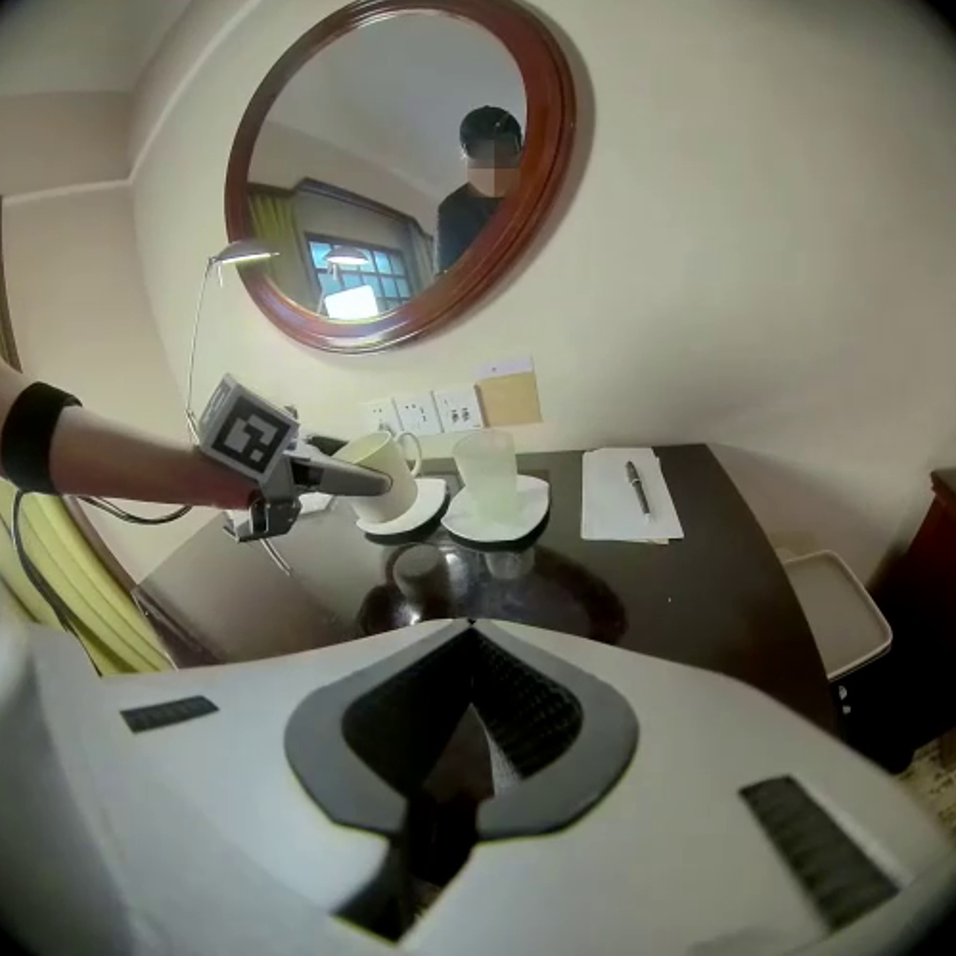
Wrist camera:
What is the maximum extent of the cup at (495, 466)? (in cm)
11.3 centimeters
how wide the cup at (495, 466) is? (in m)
0.066 meters
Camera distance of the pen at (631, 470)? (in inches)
15.2 inches
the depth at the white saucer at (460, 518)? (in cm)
39.5 centimeters
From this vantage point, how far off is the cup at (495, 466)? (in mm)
327 millimeters
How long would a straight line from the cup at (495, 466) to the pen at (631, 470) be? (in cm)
21.3 centimeters
